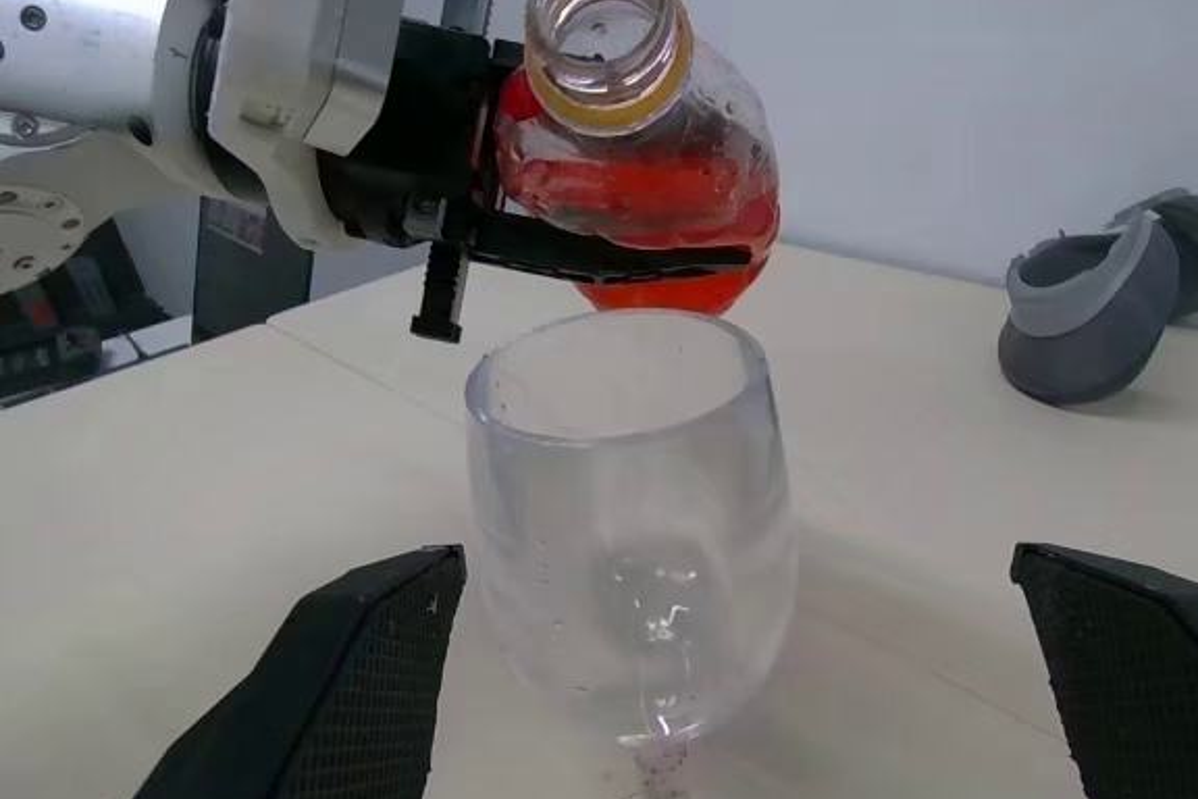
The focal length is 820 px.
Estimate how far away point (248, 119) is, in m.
0.163
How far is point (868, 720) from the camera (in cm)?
29.1
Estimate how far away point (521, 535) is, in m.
0.145
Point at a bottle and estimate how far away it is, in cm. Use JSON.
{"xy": [631, 132], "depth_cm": 18.2}
